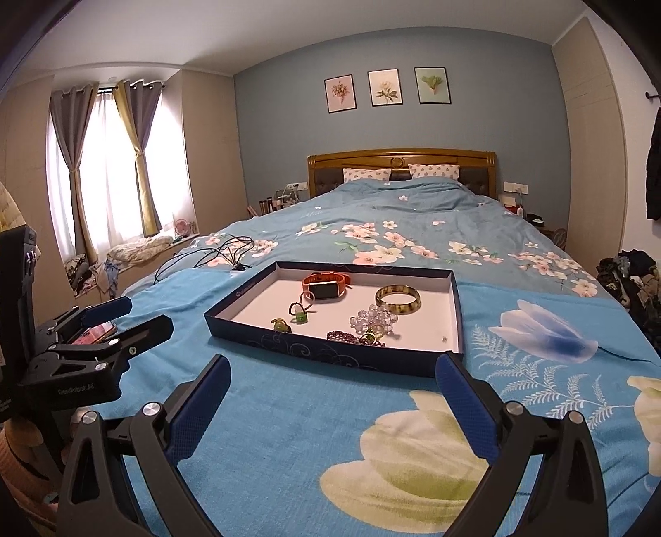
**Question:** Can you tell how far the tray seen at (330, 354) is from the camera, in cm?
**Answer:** about 24.0 centimeters

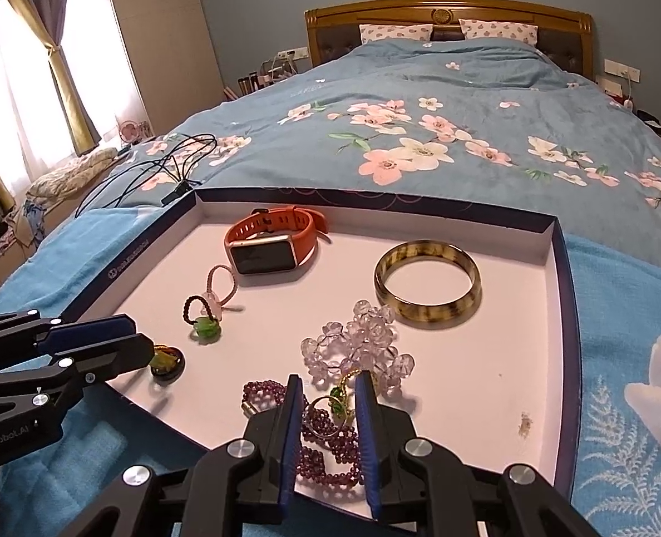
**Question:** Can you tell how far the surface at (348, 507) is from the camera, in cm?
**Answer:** about 10.8 centimeters

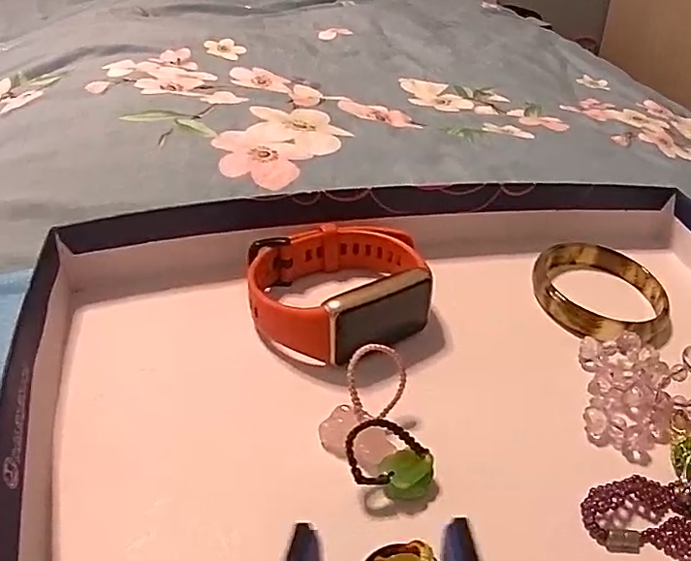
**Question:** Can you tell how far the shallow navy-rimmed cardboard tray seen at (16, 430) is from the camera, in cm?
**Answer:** about 14.3 centimeters

